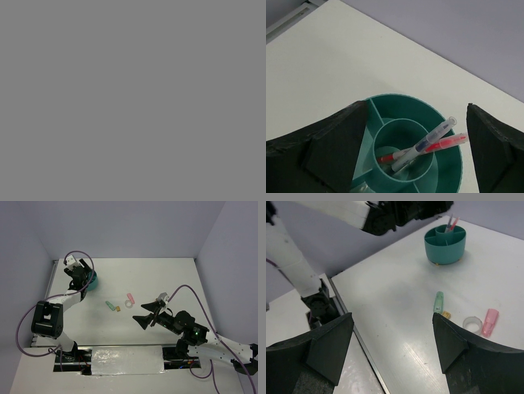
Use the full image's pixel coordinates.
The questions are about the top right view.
[INFO] the teal pot near (396, 97) lateral position vs fingertips (inches; count left as positive): 1
[INFO] forward distance from the jaw tips along the gripper's pointing direction to the teal pot near (396, 97) (inches): 3
